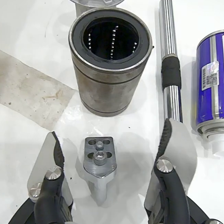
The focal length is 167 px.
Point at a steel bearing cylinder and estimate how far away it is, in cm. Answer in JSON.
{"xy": [110, 62], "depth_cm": 9.8}
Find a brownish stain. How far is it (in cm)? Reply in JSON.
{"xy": [1, 76], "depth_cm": 15.9}
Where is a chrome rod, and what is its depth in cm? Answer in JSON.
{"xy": [170, 57], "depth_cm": 16.2}
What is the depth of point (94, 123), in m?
0.155
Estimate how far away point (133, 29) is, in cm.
10.6
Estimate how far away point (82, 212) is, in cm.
13.4
